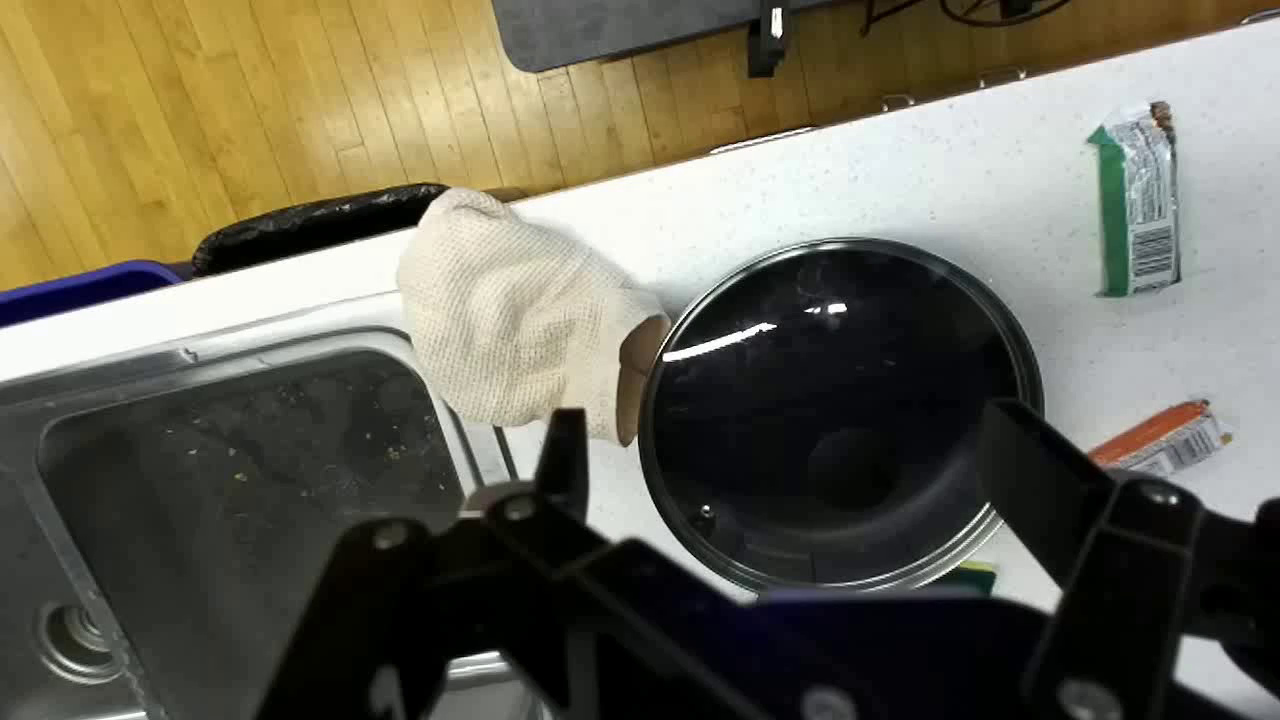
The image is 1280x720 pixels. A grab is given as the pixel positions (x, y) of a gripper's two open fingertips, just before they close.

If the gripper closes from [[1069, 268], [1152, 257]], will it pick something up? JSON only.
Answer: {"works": false, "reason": "finger_hits_object"}

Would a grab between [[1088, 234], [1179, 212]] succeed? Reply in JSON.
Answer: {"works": true}

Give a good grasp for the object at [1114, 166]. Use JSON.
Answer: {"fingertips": [[1086, 224], [1181, 203]]}

